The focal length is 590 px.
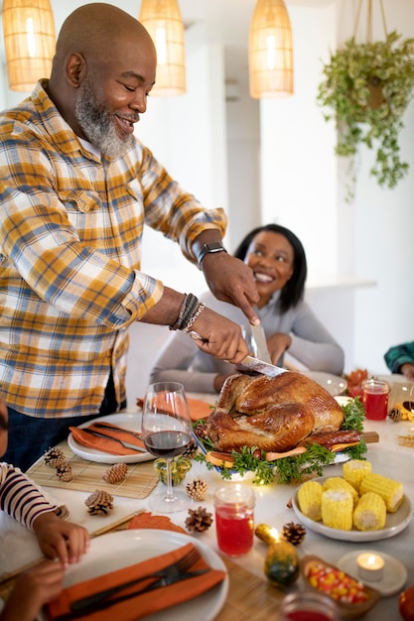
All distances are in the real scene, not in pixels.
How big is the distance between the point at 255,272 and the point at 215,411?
42.9 inches

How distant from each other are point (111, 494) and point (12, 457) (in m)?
0.56

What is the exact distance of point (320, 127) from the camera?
145 inches

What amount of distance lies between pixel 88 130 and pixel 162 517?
992mm

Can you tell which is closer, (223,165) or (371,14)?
(371,14)

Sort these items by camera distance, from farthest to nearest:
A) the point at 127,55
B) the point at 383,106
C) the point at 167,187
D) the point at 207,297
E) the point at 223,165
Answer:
1. the point at 223,165
2. the point at 383,106
3. the point at 207,297
4. the point at 167,187
5. the point at 127,55

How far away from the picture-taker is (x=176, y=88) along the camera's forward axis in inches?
89.8

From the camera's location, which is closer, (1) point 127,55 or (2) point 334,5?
(1) point 127,55

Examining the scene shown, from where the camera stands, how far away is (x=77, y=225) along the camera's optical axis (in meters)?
1.58

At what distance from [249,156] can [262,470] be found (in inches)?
284

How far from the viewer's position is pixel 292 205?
4.06m

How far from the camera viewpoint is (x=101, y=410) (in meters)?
1.80

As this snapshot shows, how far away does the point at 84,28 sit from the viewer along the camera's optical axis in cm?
146

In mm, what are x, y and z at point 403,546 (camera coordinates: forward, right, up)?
(1033, 342, -410)

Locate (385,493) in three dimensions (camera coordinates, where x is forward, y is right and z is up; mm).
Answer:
(1098, 330, -338)

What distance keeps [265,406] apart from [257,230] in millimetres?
1192

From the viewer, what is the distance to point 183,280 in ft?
12.1

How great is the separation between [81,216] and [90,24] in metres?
0.47

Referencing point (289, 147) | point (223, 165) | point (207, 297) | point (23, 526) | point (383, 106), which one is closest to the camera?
point (23, 526)

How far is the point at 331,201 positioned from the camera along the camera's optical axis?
12.0ft

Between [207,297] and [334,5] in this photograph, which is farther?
[334,5]

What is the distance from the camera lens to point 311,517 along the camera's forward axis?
43.0 inches

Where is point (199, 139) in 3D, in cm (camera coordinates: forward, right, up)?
(484, -6, 139)
